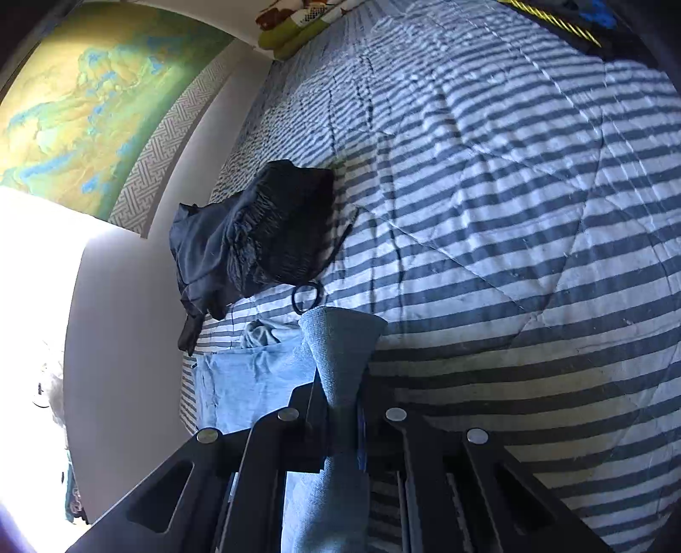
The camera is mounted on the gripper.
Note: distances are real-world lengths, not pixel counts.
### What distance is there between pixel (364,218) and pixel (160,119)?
100.6 centimetres.

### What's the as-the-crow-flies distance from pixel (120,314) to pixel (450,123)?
85.1 centimetres.

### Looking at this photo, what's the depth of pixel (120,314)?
56.3 centimetres.

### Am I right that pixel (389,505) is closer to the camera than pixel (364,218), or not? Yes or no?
Yes.

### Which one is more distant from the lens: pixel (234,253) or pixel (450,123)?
Pixel (234,253).

